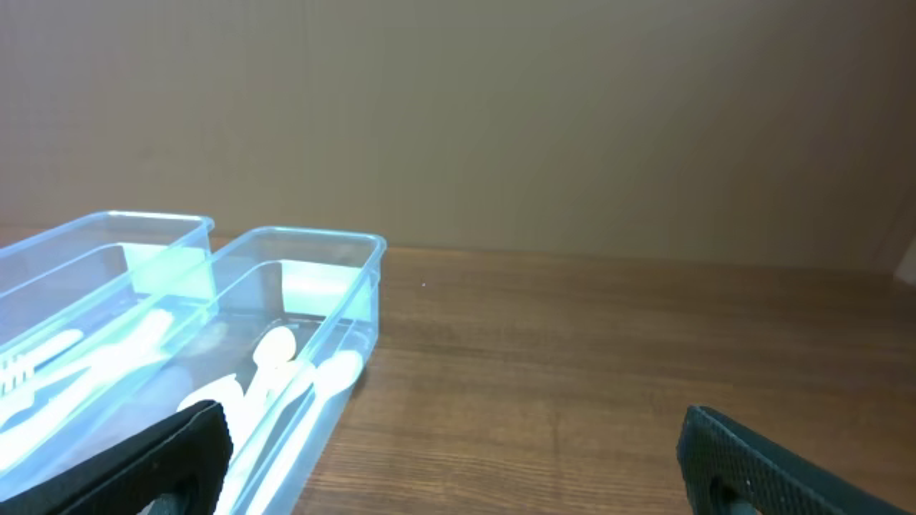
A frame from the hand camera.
[request] Find: distance between gripper tips and the white spoon at (338,372). (in centimetres) Digits only.
[reply] 30.4
